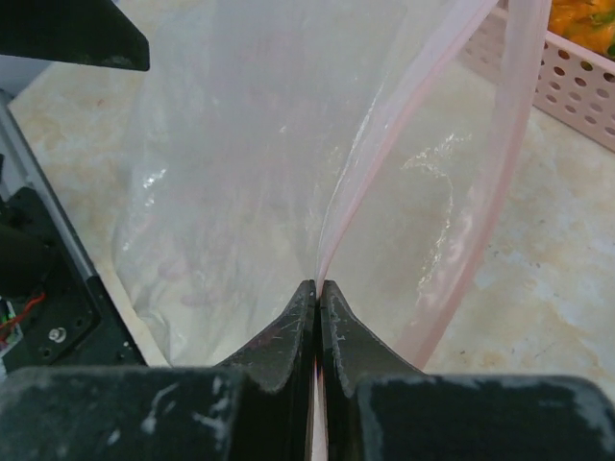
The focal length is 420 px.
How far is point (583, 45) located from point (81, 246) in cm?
45.3

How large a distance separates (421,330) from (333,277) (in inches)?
3.05

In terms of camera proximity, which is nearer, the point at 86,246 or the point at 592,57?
the point at 592,57

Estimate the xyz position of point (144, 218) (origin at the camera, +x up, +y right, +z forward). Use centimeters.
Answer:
(1.1, -15.5, 40.6)

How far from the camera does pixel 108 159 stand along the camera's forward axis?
1.470 ft

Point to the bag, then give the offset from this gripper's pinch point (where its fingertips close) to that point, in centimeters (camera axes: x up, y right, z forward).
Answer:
[232,144], offset (10.2, -7.5, 24.7)

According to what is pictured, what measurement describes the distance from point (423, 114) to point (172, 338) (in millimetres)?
280

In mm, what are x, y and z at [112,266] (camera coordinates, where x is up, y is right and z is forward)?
(-34, -183, 401)

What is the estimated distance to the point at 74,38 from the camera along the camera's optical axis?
0.547ft

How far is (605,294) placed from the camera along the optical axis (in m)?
0.254

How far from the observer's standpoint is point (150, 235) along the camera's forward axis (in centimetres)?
39.7

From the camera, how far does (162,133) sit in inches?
17.04

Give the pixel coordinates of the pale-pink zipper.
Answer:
(385, 134)

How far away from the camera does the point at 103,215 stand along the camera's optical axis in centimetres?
42.6

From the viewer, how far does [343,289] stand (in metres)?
0.316

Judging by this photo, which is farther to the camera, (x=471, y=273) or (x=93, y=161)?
(x=93, y=161)

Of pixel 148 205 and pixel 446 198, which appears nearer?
pixel 446 198

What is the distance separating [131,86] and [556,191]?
438 millimetres

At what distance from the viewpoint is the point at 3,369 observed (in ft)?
1.313
